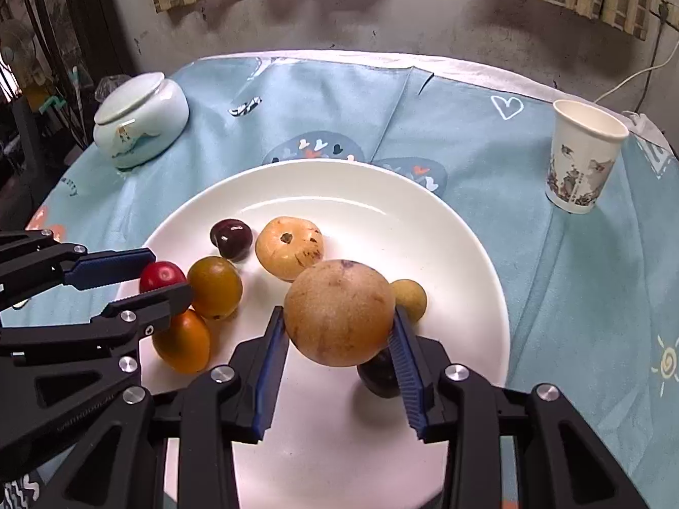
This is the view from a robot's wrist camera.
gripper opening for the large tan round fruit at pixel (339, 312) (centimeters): 3.8
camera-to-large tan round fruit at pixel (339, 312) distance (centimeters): 9.7
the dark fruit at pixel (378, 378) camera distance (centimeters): 14.6
